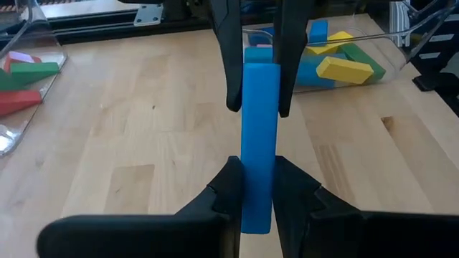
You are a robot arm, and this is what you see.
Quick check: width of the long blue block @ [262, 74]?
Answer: The real-world width of the long blue block @ [262, 74] is close to 14 mm.
